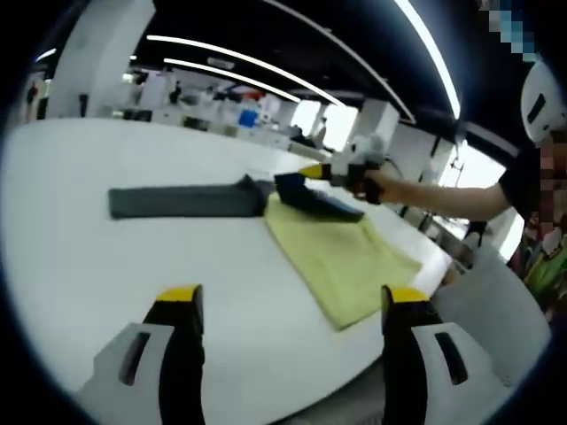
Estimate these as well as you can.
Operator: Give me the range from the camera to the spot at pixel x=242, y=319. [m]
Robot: I'd estimate 0.153 metres.
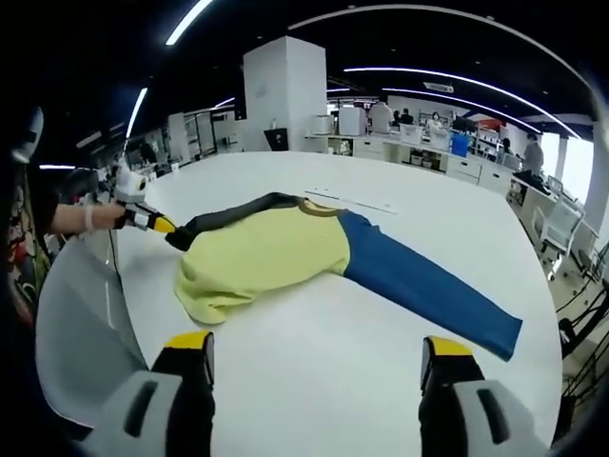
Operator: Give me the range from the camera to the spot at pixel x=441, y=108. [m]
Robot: I'd estimate 4.316 metres.
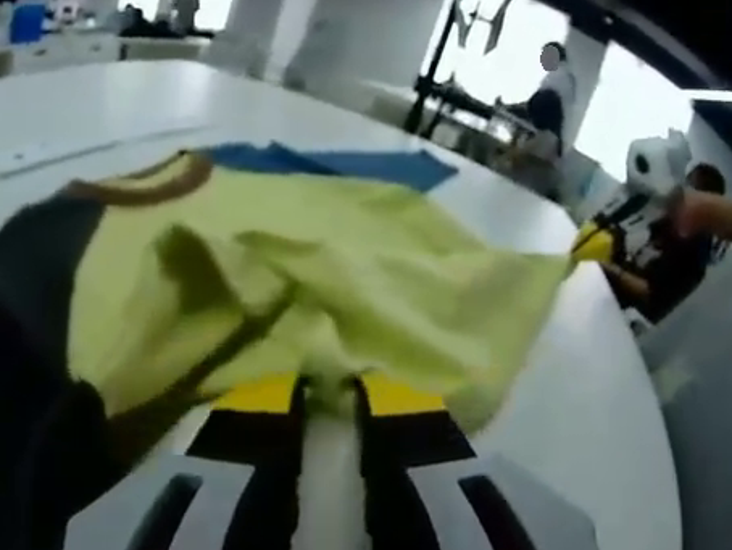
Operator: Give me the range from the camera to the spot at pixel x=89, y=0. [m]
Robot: I'd estimate 2.612 metres.
